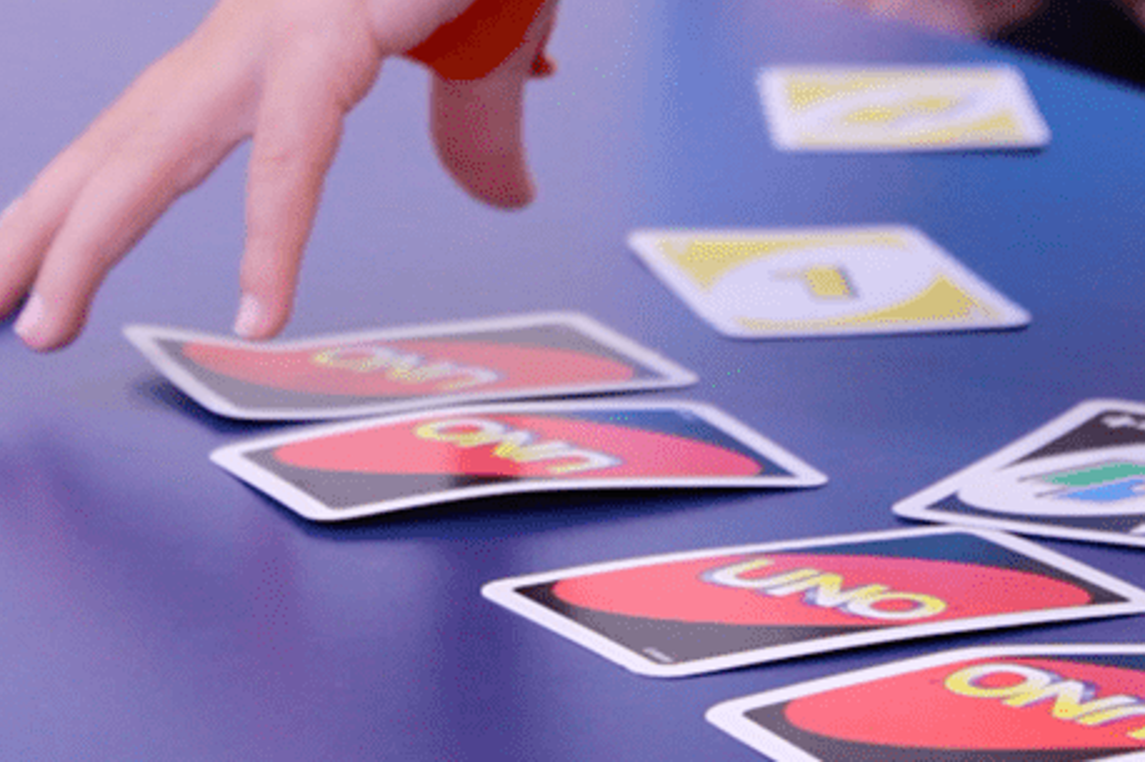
Depth to the yellow uno card at (821,281), please. Round it.
Answer: around 78 centimeters
From where this photo was taken, how far away is the red card with symbol at (511,458)? Round it.
Answer: around 67 centimeters
The length of the red card with symbol at (511,458) is what? Round it.
Answer: around 11 centimeters
